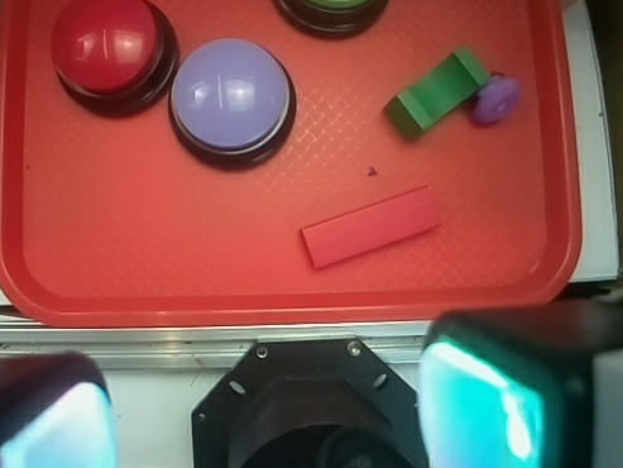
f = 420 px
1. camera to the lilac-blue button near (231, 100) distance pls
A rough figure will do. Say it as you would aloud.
twenty-six centimetres
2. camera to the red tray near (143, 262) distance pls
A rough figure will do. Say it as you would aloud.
twenty-eight centimetres
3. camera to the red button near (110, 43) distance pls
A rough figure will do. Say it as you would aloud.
twenty-five centimetres
